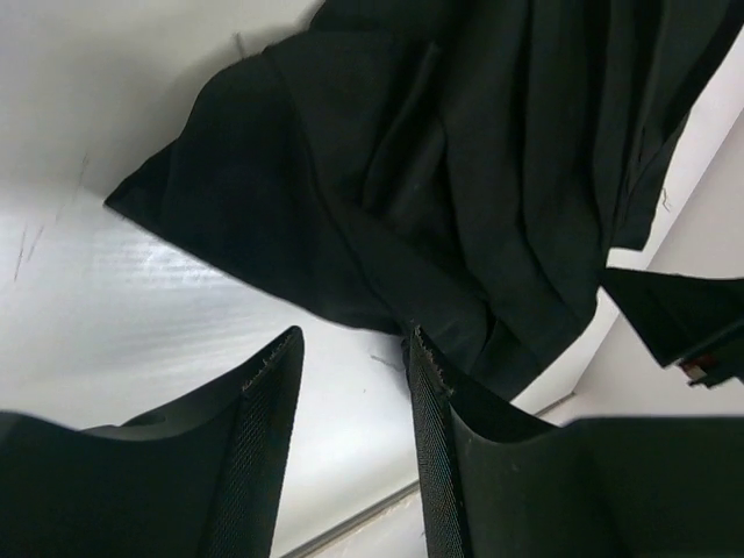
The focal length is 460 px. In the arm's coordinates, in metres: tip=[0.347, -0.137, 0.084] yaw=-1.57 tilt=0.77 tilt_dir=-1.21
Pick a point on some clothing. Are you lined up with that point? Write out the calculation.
Clothing: pixel (437, 165)
Spot straight below the gripper: (255, 256)
Gap right in the picture ≈ 0.094 m
Gap up in the picture ≈ 0.017 m
Picture right, in the arm's axes = (cos(yaw), sin(yaw)) = (cos(-1.57), sin(-1.57)) = (0.001, -1.000)
Picture up, in the arm's axes = (-sin(yaw), cos(yaw)) = (1.000, 0.001)
Move = gap right × picture right + gap up × picture up = 0.094 × (0.001, -1.000) + 0.017 × (1.000, 0.001) = (0.017, -0.094) m
New position = tip + move = (0.347, -0.137) + (0.017, -0.094) = (0.364, -0.231) m
Length of the move = √(0.017² + (-0.094)²) = 0.096 m
Lined up (within 0.02 m)? 0.096 ≥ 0.02, so no
